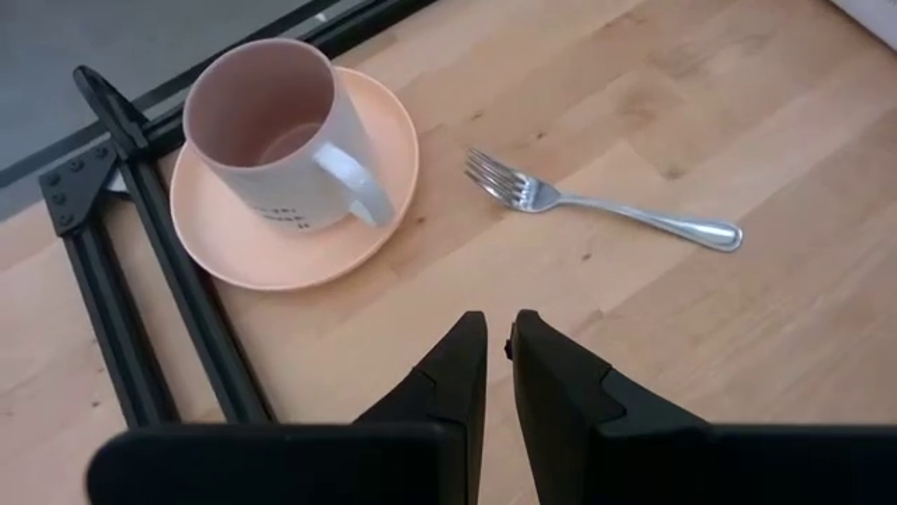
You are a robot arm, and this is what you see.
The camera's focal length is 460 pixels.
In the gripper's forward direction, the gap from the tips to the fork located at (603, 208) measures 21.1 cm.
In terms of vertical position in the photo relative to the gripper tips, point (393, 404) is further down.
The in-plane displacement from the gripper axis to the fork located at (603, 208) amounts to 9.4 cm right and 2.0 cm down.
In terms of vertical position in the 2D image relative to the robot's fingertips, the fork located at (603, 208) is further up.
